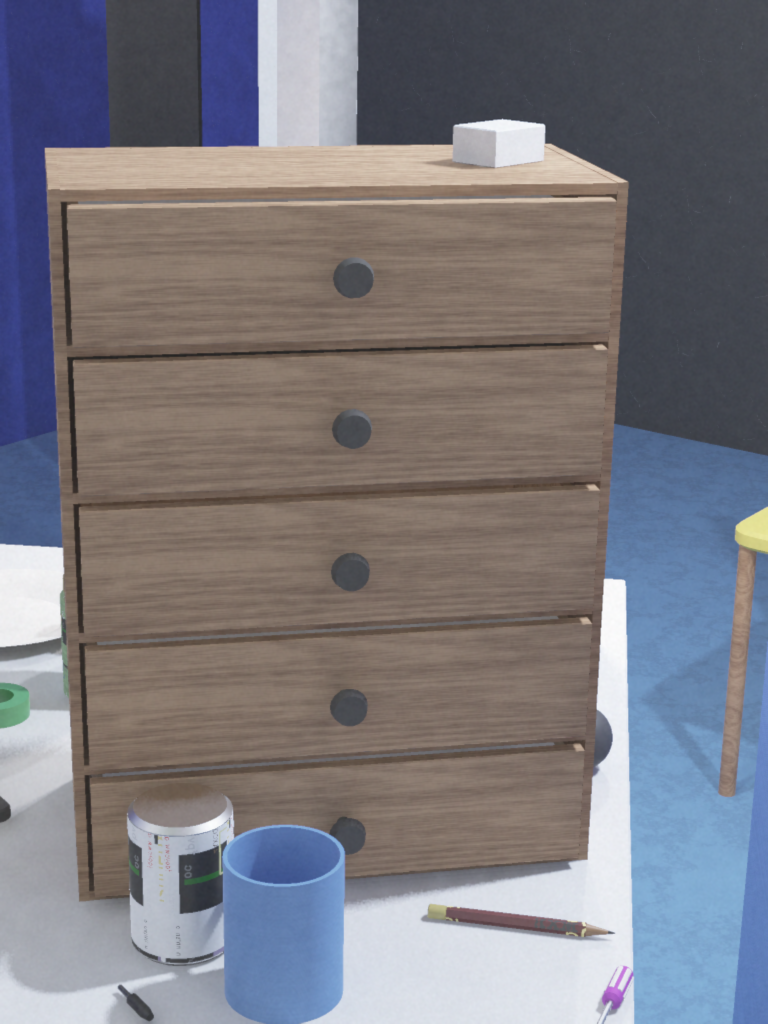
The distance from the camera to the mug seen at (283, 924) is 1.2 metres.
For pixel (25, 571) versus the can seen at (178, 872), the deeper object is pixel (25, 571).
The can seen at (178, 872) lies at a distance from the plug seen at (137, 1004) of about 0.1 metres.
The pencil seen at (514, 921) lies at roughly 1.3 metres from the camera.
